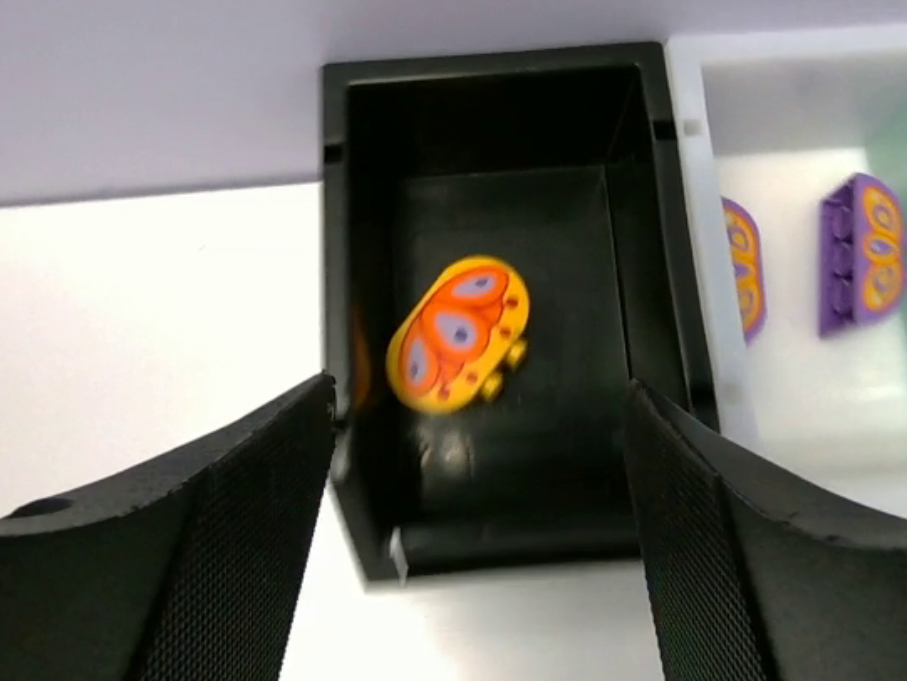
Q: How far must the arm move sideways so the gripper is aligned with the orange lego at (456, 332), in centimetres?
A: 1.2 centimetres to the left.
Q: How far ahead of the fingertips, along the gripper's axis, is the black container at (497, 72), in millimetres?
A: 128 millimetres ahead.
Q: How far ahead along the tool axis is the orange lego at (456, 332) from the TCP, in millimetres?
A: Still 71 millimetres.
